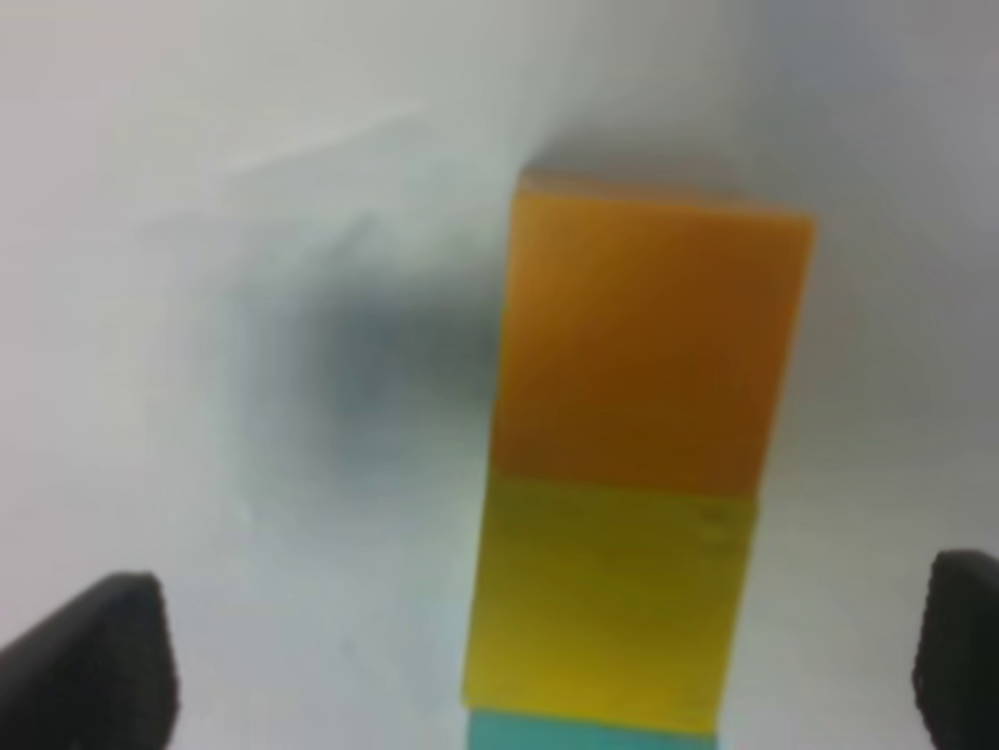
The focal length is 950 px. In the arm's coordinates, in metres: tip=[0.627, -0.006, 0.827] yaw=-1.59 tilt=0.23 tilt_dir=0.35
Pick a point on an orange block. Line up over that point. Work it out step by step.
Orange block: pixel (650, 316)
Going straight down, the gripper lands at: (526, 557)
Gap right in the image ≈ 0.016 m
Gap up in the image ≈ 0.035 m
Image right, in the arm's axes = (cos(yaw), sin(yaw)) = (cos(-1.59), sin(-1.59)) = (-0.019, -1.000)
Image up, in the arm's axes = (-sin(yaw), cos(yaw)) = (1.000, -0.019)
Move = gap right * image right + gap up * image up = 0.016 * (-0.019, -1.000) + 0.035 * (1.000, -0.019) = (0.035, -0.017) m
Target = tip + move = (0.627, -0.006) + (0.035, -0.017) = (0.662, -0.023) m
Length of the move = sqrt(0.035^2 + (-0.017)^2) = 0.039 m
Lined up before the move (within 0.02 m)? 0.039 >= 0.02, so no
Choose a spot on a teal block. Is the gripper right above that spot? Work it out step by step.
Teal block: pixel (484, 722)
Going straight down, the gripper lands at: (526, 557)
Gap right in the image ≈ -0.005 m
Gap up in the image ≈ -0.026 m
Image right, in the arm's axes = (cos(yaw), sin(yaw)) = (cos(-1.59), sin(-1.59)) = (-0.019, -1.000)
Image up, in the arm's axes = (-sin(yaw), cos(yaw)) = (1.000, -0.019)
Move = gap right * image right + gap up * image up = -0.005 * (-0.019, -1.000) + (-0.026) * (1.000, -0.019) = (-0.026, 0.005) m
Target = tip + move = (0.627, -0.006) + (-0.026, 0.005) = (0.601, -0.001) m
Length of the move = sqrt((-0.026)^2 + 0.005^2) = 0.026 m
Lined up (within 0.02 m)? 0.026 >= 0.02, so no
